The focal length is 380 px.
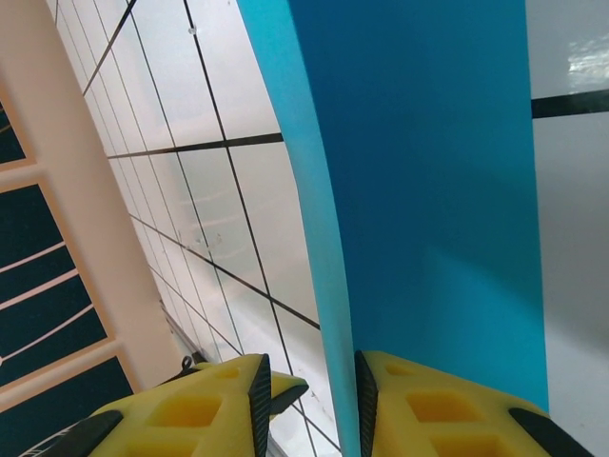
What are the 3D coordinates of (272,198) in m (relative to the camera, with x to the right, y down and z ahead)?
(-0.016, -0.017, 0.190)

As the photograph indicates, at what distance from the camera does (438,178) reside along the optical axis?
9.6cm

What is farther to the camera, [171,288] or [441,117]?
[171,288]

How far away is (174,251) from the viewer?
448mm

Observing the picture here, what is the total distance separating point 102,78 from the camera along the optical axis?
423 mm

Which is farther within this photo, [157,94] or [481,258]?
[157,94]

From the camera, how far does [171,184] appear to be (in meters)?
0.340

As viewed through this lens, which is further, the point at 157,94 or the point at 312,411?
the point at 157,94

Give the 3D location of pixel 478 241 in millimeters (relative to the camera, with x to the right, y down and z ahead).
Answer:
(45, 2, 96)

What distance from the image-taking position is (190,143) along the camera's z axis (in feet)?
0.849

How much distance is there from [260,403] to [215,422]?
0.081 ft

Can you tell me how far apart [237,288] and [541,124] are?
0.249 metres

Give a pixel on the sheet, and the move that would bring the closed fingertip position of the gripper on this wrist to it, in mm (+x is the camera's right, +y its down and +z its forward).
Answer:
[428,190], offset (31, -45, 6)

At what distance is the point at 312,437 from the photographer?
0.279 m

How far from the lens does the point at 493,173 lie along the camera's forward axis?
0.087m

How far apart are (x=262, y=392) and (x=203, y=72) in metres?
0.174

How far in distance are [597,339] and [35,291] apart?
77.1 cm

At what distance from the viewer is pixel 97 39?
374mm
